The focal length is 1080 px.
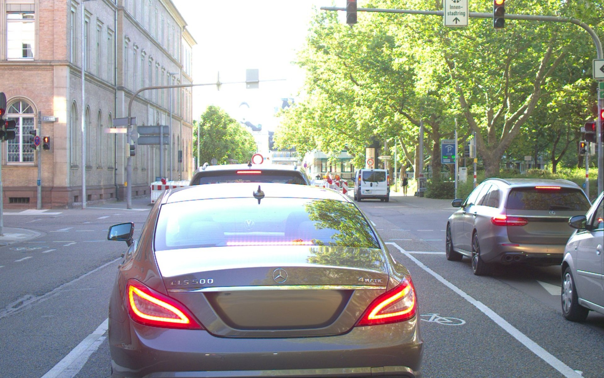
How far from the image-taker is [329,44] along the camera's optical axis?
7002cm

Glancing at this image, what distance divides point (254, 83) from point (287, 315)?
42.4 meters

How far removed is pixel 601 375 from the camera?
8.22 metres

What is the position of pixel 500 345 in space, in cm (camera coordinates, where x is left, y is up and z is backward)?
(-179, -143, -966)

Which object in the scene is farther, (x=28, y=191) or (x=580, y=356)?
(x=28, y=191)

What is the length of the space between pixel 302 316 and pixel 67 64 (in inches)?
1576

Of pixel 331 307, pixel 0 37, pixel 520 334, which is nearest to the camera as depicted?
pixel 331 307

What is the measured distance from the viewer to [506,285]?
588 inches

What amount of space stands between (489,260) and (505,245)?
766 mm

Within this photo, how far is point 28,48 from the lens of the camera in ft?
147

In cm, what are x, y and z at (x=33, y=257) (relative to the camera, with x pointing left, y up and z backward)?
(497, -133, -2009)

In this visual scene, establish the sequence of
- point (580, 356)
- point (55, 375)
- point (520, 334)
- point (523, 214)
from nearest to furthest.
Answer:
point (55, 375) → point (580, 356) → point (520, 334) → point (523, 214)

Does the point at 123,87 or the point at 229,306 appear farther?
the point at 123,87

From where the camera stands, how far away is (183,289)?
574 cm

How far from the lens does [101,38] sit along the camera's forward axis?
50.0m

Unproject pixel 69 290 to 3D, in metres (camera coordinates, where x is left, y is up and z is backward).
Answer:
(3.05, -1.38, -14.26)

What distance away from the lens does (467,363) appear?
8.70 m

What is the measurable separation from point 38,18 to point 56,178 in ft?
21.7

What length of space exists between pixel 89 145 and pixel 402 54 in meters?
25.4

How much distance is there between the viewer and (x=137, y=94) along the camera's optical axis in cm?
5880

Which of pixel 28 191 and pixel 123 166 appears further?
pixel 123 166

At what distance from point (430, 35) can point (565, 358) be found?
40.7 m

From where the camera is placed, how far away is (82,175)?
150 feet
